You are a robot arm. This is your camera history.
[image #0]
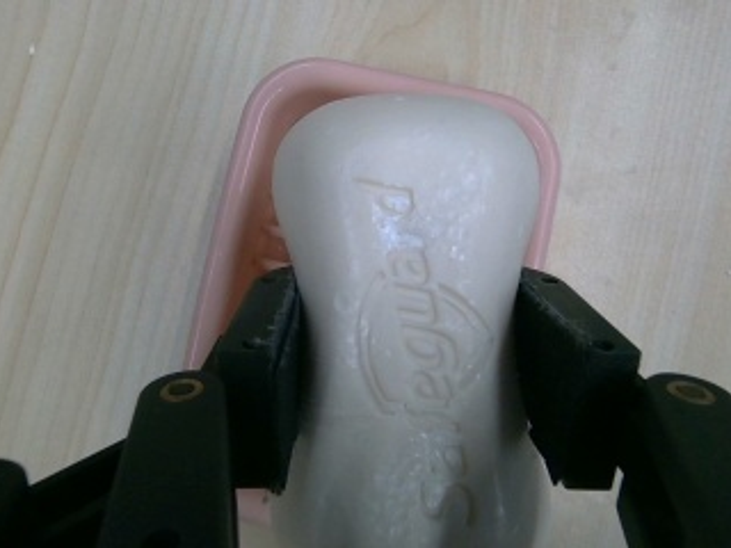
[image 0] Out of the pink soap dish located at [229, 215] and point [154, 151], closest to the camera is the pink soap dish located at [229, 215].
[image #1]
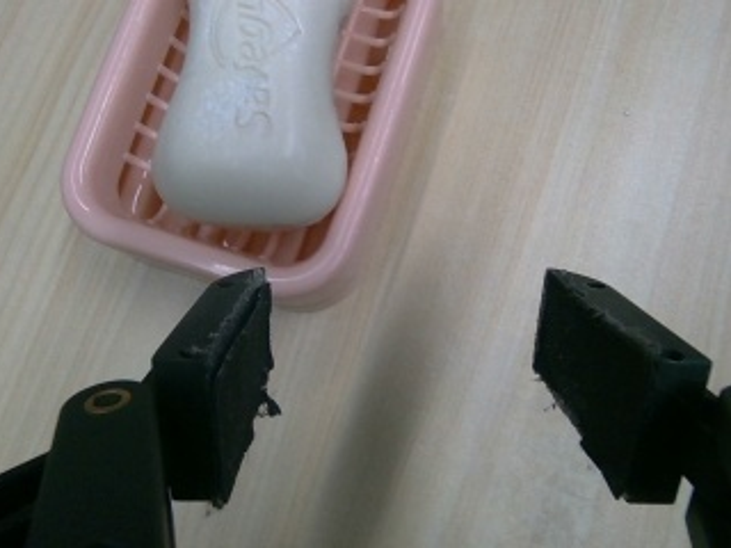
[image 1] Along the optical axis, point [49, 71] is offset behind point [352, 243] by 2 inches.
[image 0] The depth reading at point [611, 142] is 6 inches.
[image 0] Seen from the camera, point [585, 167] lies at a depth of 6 inches.
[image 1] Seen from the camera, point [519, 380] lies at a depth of 6 inches.
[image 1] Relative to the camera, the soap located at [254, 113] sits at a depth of 5 inches.
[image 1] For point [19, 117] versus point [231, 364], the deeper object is point [19, 117].
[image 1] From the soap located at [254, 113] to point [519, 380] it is 4 inches.
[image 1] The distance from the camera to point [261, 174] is 5 inches.
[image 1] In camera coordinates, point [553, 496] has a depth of 6 inches.
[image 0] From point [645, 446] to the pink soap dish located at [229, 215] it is 4 inches.
